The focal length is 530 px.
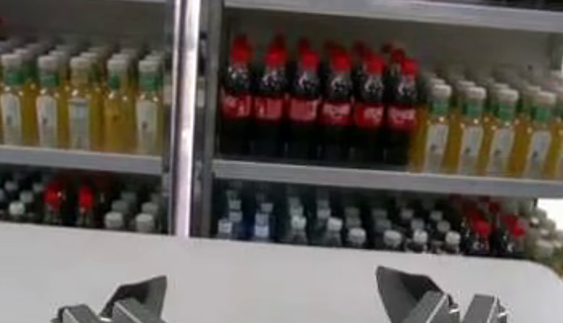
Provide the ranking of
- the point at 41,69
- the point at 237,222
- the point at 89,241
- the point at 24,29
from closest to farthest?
the point at 89,241
the point at 41,69
the point at 237,222
the point at 24,29

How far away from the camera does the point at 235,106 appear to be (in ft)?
3.67

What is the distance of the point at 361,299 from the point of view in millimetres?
534

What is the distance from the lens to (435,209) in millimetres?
1356

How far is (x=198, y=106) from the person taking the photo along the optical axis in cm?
106.3

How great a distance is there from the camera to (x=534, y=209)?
4.559ft

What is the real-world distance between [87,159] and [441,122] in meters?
0.76

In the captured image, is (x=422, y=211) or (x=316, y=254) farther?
(x=422, y=211)

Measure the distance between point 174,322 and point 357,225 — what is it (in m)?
0.82

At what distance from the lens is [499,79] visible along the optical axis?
1.29 meters

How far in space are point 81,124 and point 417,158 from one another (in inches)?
28.72

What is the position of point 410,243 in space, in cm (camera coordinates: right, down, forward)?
(28.9, 18.4, 120.4)

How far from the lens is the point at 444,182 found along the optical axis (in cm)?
115.7

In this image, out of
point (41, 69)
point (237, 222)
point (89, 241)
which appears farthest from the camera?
point (237, 222)

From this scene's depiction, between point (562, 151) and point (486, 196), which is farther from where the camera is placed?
point (486, 196)

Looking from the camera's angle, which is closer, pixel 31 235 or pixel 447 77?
pixel 31 235

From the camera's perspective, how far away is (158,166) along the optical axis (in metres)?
1.13

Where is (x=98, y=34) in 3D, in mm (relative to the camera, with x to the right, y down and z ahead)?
(-480, -333, 1386)

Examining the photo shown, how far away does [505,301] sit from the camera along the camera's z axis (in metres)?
0.56

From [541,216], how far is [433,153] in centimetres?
40.9

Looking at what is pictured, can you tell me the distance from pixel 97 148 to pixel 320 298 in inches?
30.49

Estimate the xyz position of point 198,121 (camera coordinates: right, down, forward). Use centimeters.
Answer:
(-16.9, -8.1, 107.7)

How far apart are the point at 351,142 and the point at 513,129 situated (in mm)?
349
